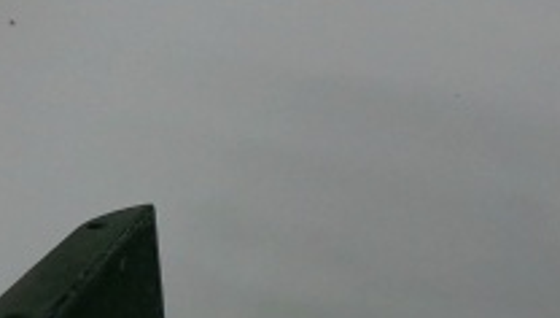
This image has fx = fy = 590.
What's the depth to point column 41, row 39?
Its depth is about 17.4 cm.
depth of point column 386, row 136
It's 15.1 cm away.
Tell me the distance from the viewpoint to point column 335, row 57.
16.8 cm.
